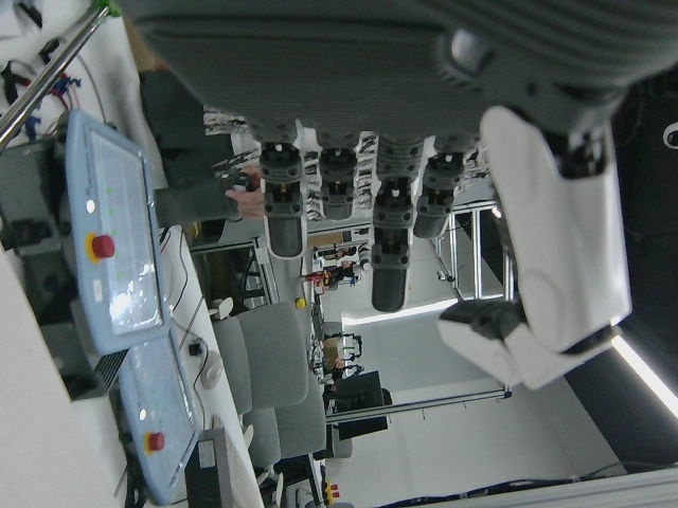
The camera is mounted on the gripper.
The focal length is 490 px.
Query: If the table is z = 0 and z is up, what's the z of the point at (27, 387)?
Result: 0 mm
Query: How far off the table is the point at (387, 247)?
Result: 335 mm
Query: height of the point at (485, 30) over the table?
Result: 345 mm
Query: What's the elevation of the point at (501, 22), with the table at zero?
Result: 346 mm
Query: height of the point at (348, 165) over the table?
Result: 322 mm
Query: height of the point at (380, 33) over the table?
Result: 330 mm
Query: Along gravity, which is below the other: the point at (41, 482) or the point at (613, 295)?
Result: The point at (41, 482)
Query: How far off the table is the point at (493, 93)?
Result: 349 mm
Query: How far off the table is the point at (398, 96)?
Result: 334 mm
